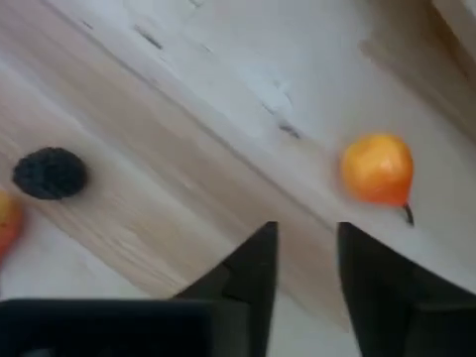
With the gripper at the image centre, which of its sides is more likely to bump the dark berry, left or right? left
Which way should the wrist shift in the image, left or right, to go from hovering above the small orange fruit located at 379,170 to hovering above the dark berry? left
